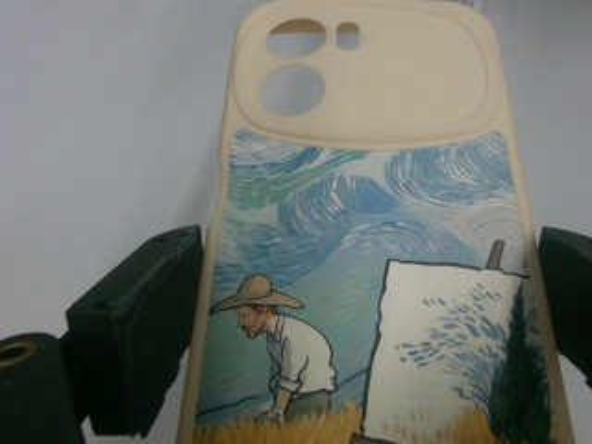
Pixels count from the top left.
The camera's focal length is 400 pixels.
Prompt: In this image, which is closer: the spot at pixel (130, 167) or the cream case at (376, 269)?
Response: The cream case at (376, 269)

